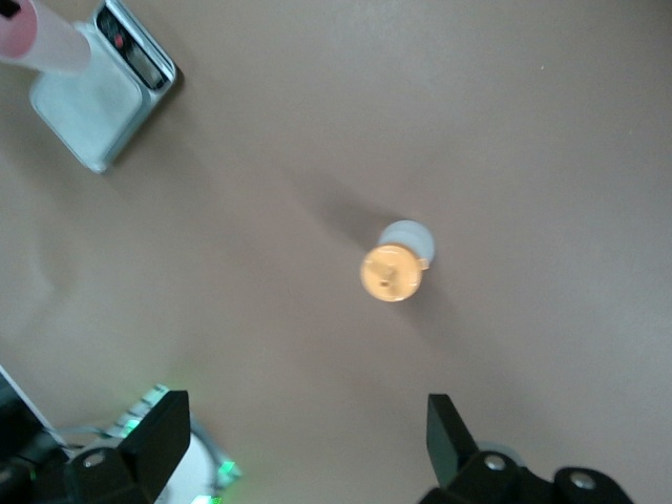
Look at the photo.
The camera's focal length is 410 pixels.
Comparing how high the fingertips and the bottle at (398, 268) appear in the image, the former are lower.
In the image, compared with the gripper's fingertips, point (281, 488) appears lower.
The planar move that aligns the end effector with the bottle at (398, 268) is 0.067 meters to the right and 0.023 meters up.
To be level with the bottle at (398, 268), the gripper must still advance 0.207 meters.
